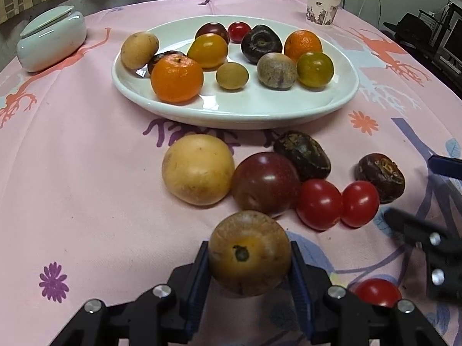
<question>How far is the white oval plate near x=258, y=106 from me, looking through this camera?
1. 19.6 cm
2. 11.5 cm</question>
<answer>1</answer>
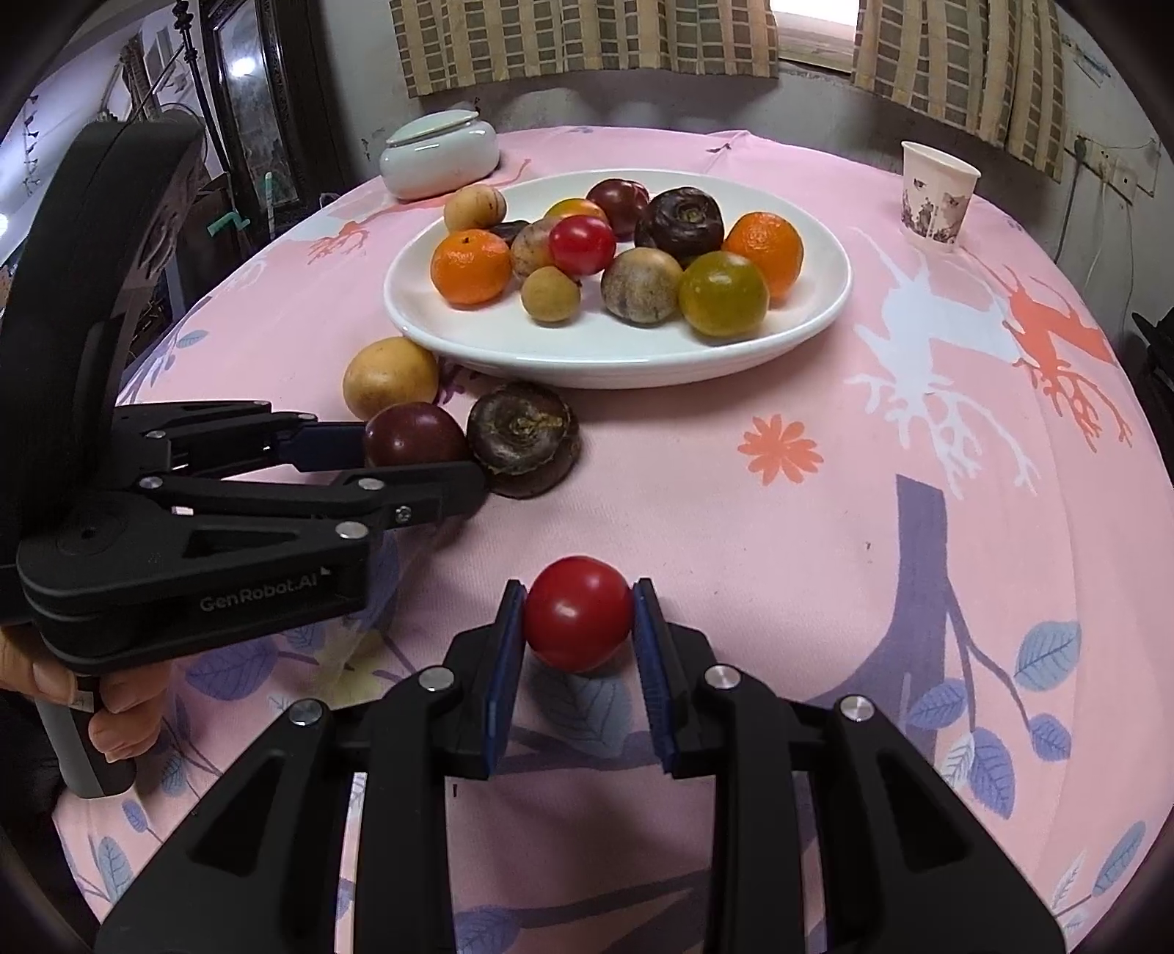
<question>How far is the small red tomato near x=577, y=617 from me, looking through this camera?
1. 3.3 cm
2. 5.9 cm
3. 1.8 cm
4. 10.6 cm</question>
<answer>4</answer>
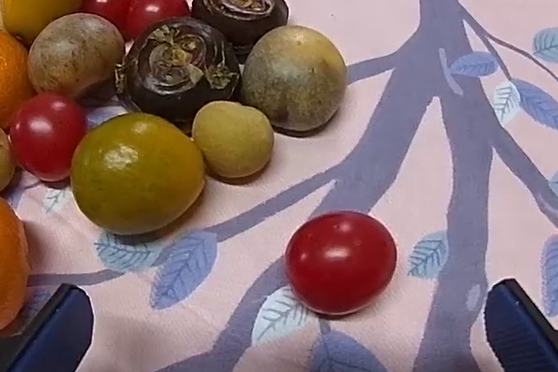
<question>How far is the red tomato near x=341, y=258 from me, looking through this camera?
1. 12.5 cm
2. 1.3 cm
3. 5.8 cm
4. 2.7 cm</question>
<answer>1</answer>
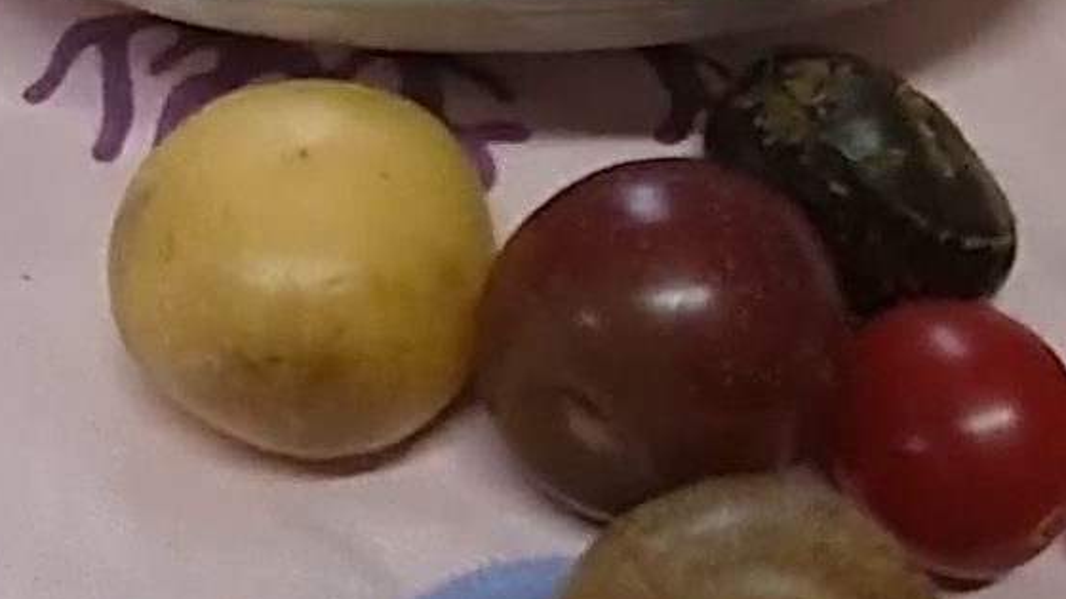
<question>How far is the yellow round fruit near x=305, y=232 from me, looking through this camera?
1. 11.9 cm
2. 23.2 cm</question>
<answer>1</answer>
